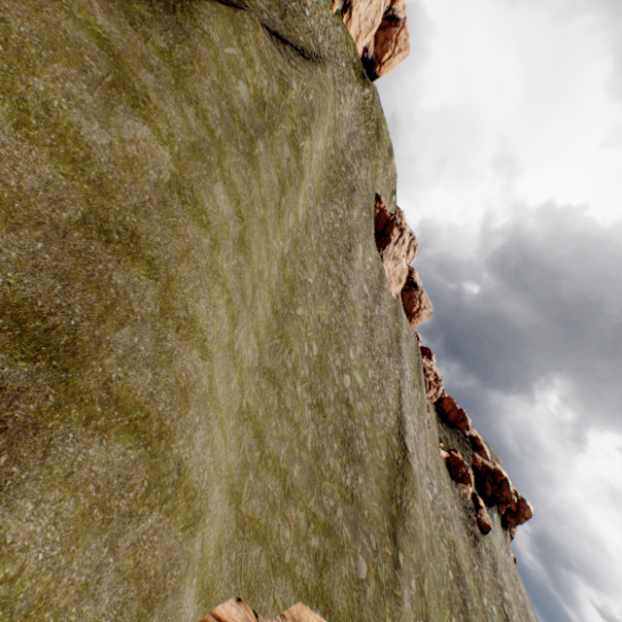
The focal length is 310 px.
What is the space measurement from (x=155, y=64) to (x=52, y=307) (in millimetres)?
10028

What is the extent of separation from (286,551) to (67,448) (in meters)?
13.6

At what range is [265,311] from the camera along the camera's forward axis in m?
18.4

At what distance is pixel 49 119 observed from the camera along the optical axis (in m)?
7.73

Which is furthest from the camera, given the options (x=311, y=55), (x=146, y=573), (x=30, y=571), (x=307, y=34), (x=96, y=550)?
(x=307, y=34)

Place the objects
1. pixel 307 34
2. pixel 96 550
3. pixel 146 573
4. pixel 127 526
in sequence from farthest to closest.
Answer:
1. pixel 307 34
2. pixel 146 573
3. pixel 127 526
4. pixel 96 550

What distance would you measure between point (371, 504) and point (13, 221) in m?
27.3

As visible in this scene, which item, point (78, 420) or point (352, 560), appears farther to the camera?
point (352, 560)

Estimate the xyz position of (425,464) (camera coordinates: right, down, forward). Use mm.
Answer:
(15892, 21302, 43281)

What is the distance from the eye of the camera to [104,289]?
26.2 feet

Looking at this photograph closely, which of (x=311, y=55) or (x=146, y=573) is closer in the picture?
(x=146, y=573)

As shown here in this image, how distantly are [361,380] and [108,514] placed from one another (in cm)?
2602

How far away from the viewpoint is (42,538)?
5.82 meters

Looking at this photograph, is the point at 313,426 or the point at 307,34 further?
the point at 307,34

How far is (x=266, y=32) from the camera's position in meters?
21.0

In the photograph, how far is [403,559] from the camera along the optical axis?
2555 centimetres

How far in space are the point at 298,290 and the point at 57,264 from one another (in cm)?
1717

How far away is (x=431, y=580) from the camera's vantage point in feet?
97.1

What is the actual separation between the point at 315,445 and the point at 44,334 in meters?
17.9

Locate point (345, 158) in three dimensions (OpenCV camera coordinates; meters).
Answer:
(4.64, -20.45, 41.81)

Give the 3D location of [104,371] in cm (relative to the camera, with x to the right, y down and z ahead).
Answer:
(-496, 146, 747)

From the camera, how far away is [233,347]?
13539 mm

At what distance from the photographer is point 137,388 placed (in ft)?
26.3
